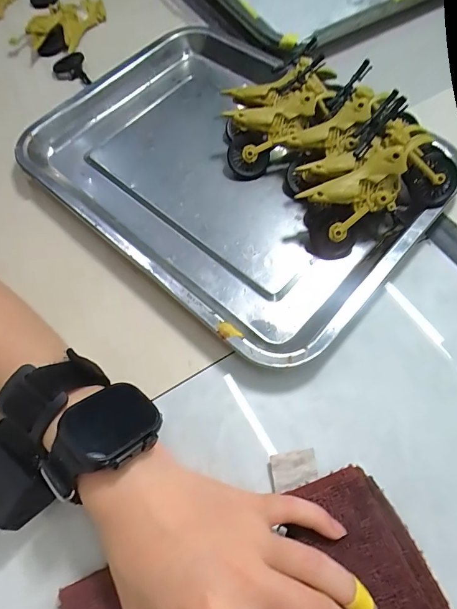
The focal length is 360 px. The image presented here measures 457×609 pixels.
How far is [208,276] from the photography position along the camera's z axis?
0.29 meters

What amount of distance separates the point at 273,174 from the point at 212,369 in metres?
0.19

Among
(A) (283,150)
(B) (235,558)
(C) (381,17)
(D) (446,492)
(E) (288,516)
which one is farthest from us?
(C) (381,17)

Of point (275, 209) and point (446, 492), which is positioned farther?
point (275, 209)

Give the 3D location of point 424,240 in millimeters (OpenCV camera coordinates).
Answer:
(165, -54, 301)

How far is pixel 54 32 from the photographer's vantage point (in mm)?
429

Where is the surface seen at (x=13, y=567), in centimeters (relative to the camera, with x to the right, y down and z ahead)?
(-13.1, 16.0, 21.8)

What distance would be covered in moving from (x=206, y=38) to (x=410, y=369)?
1.351 feet

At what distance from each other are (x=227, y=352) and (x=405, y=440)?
0.438ft

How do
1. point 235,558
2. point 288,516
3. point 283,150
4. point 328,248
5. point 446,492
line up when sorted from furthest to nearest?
point 283,150 > point 328,248 > point 446,492 > point 288,516 > point 235,558

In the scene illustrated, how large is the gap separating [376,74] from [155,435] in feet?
1.59

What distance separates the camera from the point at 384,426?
0.787 feet

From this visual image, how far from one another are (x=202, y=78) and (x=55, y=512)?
0.44 m

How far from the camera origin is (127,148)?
368mm

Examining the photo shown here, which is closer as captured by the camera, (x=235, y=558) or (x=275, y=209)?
(x=235, y=558)

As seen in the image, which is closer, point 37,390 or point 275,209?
point 37,390

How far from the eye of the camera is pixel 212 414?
249mm

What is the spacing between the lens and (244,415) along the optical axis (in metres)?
0.25

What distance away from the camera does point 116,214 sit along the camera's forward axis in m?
0.32

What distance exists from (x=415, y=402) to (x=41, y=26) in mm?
588

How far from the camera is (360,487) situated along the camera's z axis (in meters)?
0.21

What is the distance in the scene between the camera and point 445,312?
10.61 inches

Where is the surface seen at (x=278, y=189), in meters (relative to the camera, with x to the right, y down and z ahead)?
(0.046, -0.105, 0.329)
